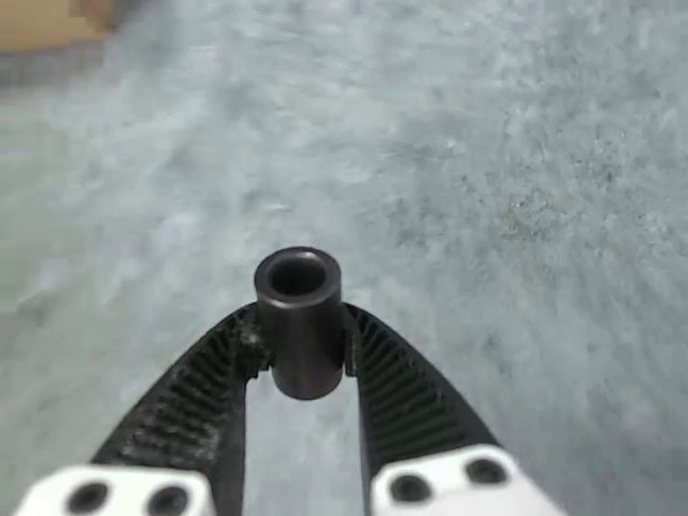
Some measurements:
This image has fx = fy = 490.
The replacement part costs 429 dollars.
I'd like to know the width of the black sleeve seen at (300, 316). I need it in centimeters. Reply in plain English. Maybe 1.9 cm.
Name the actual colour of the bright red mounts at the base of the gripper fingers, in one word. White.
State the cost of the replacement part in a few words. 429 dollars.
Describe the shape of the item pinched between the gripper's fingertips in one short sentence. It is a short hollow cylinder with a round opening at the top.
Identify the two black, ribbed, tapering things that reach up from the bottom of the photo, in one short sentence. They are the fingers of the gripper.
